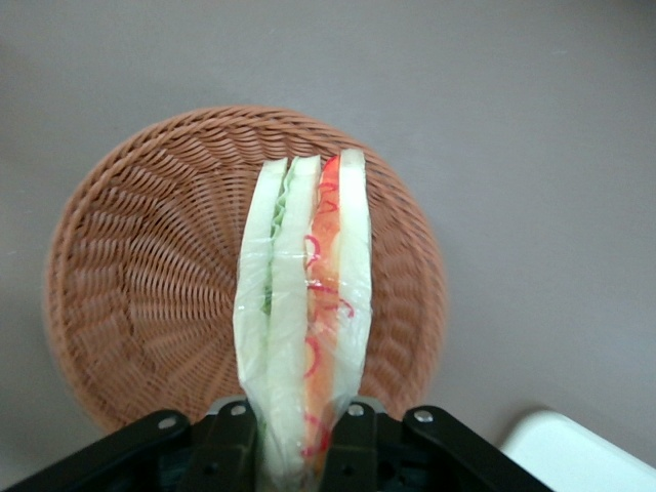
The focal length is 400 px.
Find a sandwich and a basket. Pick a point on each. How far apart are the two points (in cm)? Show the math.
Sandwich: pixel (304, 309), depth ≈ 12.2 cm
Basket: pixel (134, 288), depth ≈ 33.0 cm
Offset across the image ≈ 15.6 cm
Depth offset = 33.0 − 12.2 = 20.8 cm
Straight-line distance = √(offset across the image² + depth offset²) = √(15.6² + 20.8²) = 26.0 cm
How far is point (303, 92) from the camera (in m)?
0.321
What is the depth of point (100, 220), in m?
0.293
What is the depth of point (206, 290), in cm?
33.0
